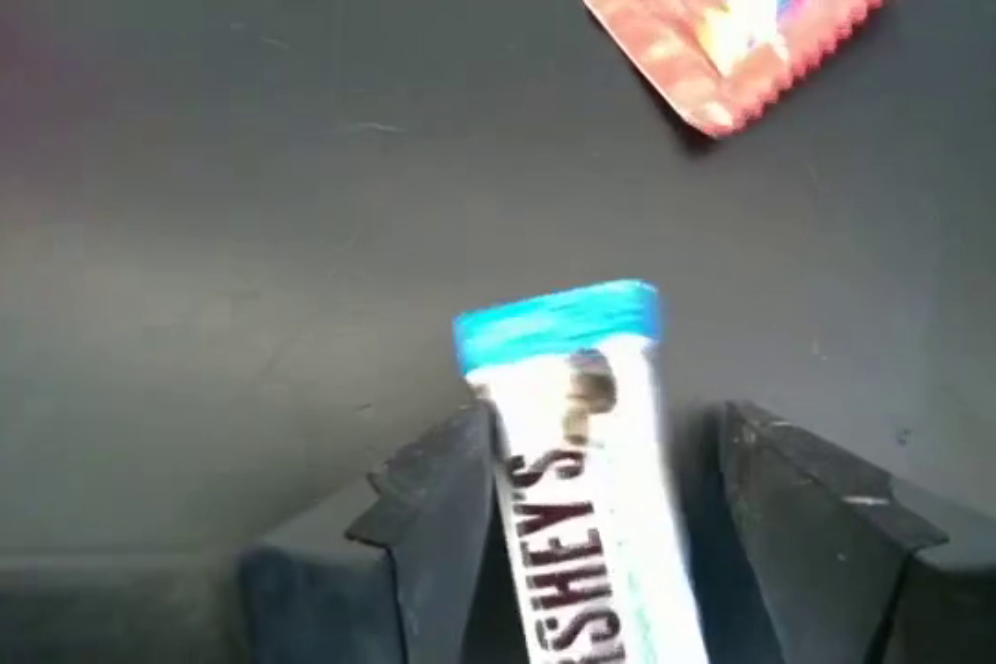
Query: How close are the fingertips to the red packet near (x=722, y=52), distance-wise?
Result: 83 mm.
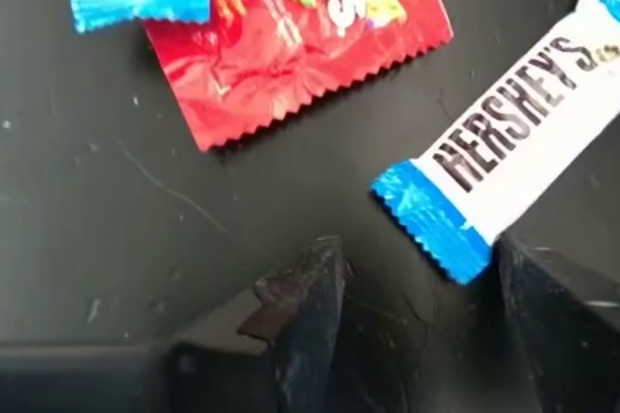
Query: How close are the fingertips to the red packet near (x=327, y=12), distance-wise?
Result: 68 mm.
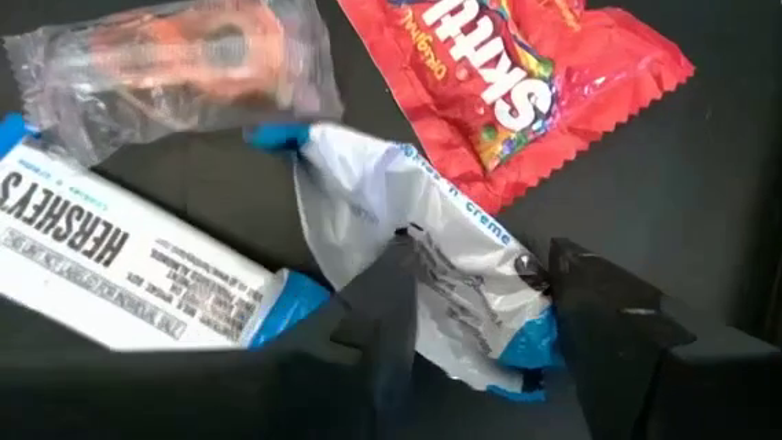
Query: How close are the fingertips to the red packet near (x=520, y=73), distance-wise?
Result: 47 mm.
